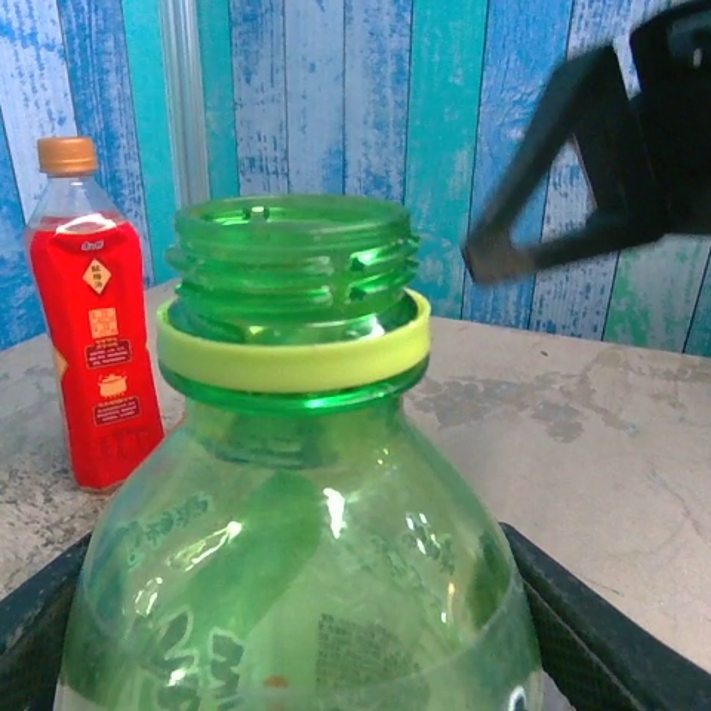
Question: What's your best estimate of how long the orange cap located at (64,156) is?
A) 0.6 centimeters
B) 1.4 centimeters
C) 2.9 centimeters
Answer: C) 2.9 centimeters

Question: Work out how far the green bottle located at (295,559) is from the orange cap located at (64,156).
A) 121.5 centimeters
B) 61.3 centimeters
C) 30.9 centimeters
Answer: C) 30.9 centimeters

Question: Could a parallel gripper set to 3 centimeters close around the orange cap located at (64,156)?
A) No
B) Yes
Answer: B) Yes

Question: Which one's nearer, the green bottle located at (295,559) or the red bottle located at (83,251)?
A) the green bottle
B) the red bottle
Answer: A) the green bottle

